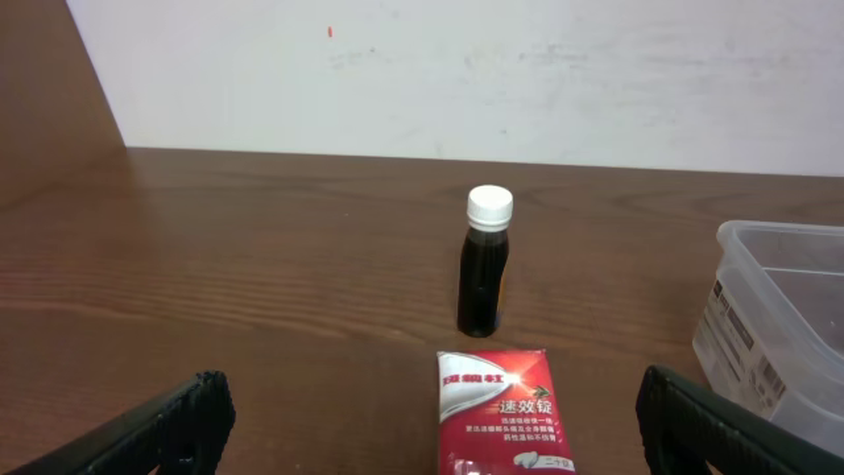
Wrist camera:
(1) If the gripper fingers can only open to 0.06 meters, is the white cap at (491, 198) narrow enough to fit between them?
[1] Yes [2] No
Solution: 1
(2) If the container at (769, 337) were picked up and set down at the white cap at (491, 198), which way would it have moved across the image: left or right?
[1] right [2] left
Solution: 2
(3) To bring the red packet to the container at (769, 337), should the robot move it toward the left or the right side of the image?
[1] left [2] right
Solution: 2
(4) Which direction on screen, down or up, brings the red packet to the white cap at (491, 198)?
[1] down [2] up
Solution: 2
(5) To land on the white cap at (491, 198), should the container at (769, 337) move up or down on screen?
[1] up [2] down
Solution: 1
